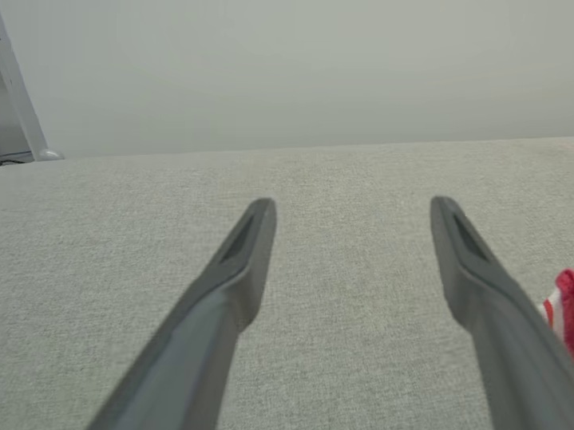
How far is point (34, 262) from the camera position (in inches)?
10.53

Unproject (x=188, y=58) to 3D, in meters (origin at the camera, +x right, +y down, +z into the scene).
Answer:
(-0.135, -0.217, 0.543)

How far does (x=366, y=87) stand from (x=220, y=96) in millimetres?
216

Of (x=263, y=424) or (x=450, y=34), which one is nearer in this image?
(x=263, y=424)

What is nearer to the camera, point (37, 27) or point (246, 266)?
point (246, 266)

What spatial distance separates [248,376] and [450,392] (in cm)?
9.8

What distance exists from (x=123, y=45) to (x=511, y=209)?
516mm

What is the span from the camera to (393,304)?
0.742 ft

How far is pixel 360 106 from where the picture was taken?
1.919 feet

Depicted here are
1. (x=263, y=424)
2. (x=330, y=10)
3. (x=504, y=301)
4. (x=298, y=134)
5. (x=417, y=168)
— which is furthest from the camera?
(x=298, y=134)

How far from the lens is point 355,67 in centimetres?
54.8

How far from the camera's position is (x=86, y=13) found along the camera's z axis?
1.670 ft

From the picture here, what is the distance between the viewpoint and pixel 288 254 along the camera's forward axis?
0.261 m

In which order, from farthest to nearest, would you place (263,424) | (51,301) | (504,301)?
(51,301), (263,424), (504,301)

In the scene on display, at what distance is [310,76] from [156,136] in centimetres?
25.3

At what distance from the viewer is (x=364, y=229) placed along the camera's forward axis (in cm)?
28.1

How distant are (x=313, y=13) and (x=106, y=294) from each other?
0.433m

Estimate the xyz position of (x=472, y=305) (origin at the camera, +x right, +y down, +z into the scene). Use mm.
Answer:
(39, 19, 79)

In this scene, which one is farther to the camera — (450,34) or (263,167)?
(450,34)

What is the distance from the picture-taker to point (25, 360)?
211mm

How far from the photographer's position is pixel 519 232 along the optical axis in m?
0.274

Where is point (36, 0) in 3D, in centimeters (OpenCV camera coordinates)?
(-31.5, -27.1, 50.1)

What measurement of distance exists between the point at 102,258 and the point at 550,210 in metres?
0.335
